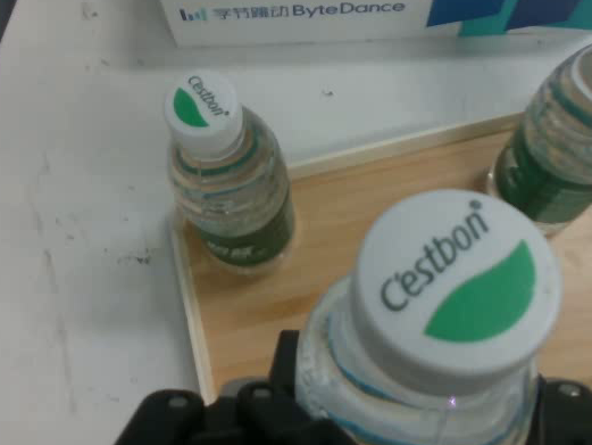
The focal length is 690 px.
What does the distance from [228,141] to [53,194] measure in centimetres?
23.5

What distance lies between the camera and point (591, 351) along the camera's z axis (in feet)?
1.42

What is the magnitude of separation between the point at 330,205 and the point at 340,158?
3.2cm

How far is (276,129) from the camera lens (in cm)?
48.9

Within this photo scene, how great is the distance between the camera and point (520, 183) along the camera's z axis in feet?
1.27

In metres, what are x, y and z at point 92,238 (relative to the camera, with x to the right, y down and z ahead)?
(-0.140, 0.011, 0.470)

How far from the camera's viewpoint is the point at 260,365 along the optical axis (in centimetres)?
43.7

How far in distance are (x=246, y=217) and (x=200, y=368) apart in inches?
5.10

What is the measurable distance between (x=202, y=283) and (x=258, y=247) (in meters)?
0.08

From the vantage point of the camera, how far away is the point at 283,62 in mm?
505

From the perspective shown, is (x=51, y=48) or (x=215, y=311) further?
(x=51, y=48)

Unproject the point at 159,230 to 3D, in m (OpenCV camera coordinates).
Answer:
(-0.094, 0.005, 0.470)

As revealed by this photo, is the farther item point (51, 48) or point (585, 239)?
point (51, 48)

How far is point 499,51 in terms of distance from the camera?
49.9 cm

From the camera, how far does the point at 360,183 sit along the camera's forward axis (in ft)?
1.55

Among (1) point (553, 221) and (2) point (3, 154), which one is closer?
(1) point (553, 221)

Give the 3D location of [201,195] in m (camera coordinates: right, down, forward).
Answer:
(-0.045, -0.013, 0.326)

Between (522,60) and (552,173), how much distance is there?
16.6 centimetres

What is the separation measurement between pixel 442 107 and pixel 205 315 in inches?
8.62

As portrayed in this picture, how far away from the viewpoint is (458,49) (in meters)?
0.50

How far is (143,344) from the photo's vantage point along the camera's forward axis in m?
0.45
